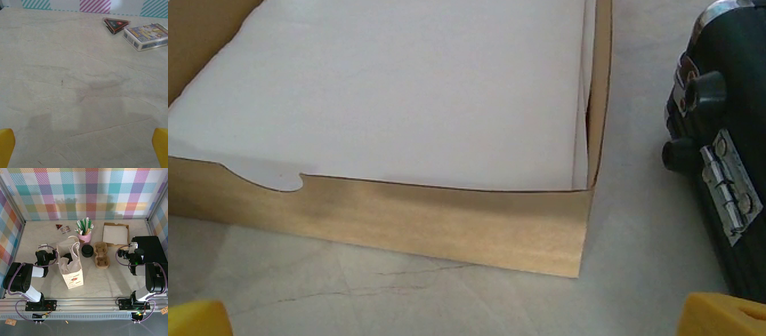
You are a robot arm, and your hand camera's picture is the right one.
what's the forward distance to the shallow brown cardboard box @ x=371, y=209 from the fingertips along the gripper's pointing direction 6.1 cm or so.
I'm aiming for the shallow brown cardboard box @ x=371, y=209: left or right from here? left
